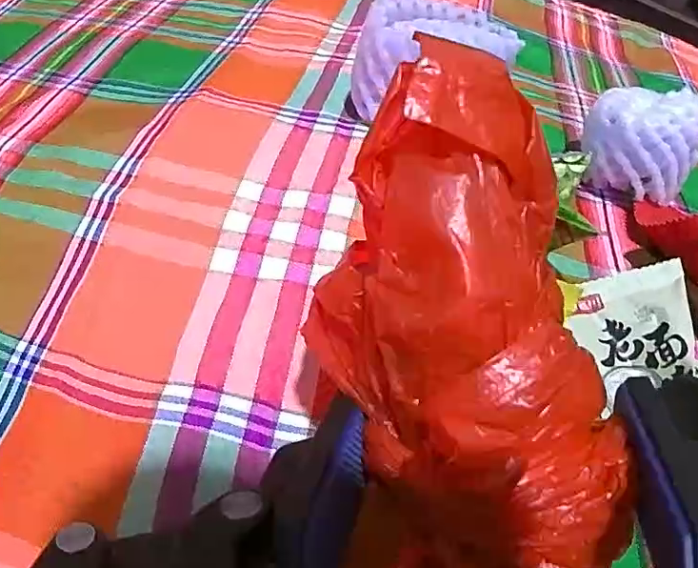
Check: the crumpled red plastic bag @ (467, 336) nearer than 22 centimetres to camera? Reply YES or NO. YES
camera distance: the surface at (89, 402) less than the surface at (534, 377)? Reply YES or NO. NO
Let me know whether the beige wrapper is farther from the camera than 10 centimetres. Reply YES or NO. YES
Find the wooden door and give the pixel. not in view
